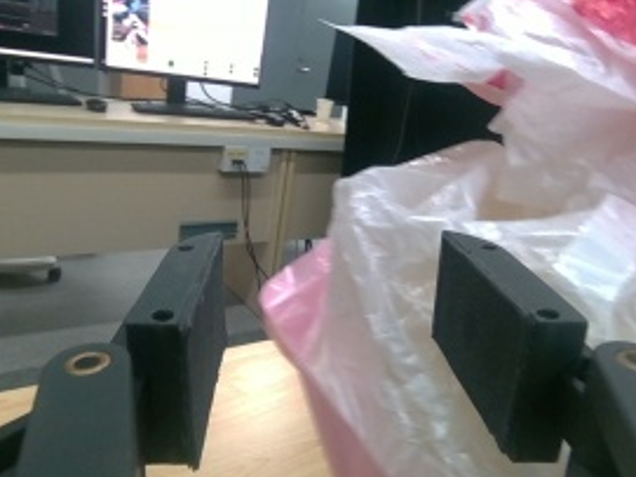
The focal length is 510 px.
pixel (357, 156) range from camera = 1.6 m.
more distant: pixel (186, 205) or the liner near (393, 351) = Pixel (186, 205).
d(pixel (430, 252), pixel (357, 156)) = 1.5 m.
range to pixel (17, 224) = 1.3 m.
